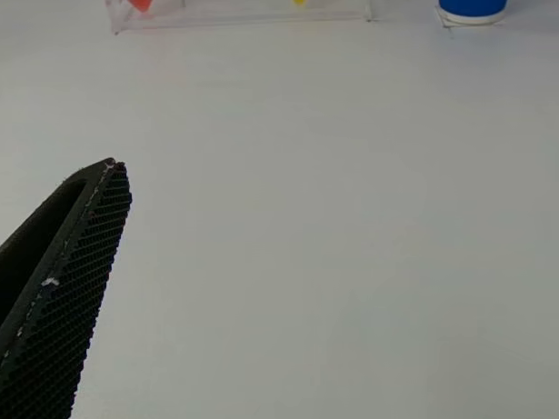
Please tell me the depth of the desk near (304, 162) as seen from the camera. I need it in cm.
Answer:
37.0 cm
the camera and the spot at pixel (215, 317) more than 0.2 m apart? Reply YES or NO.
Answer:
YES
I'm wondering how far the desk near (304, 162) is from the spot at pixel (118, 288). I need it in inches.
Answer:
5.4 in
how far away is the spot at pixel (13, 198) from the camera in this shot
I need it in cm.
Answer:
36.2 cm
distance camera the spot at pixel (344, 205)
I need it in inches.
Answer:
13.2 in
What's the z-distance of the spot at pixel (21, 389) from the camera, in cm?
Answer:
8.0 cm
